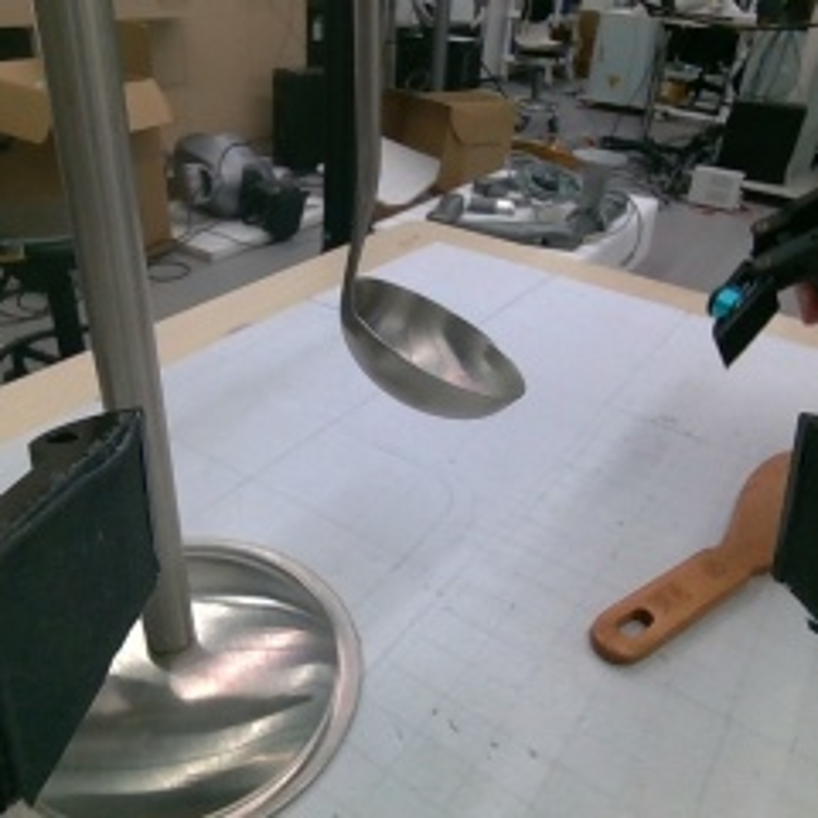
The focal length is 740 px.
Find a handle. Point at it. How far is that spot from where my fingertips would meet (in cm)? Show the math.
Where the fingertips would meet: at (455, 457), depth ≈ 11.4 cm
Handle: at (666, 604), depth ≈ 32.5 cm
Ahead = object depth - fingertip depth = 32.5 - 11.4 = 21.1 cm
Right of the fingertips ≈ 11.1 cm
Down from the fingertips ≈ 7.9 cm
Distance = sqrt(ahead^2 + right^2 + down^2) = sqrt(21.1^2 + 11.1^2 + 7.9^2) = 25.1 cm
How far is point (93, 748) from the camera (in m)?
0.252
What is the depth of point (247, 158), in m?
2.553
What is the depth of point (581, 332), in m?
0.582
